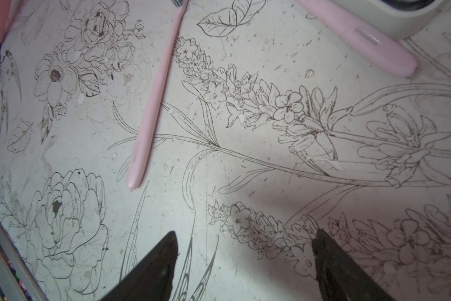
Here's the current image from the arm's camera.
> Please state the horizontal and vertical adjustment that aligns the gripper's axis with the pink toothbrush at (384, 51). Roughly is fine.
9 centimeters right; 9 centimeters up.
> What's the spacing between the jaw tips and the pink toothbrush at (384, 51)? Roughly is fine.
Approximately 14 centimeters.
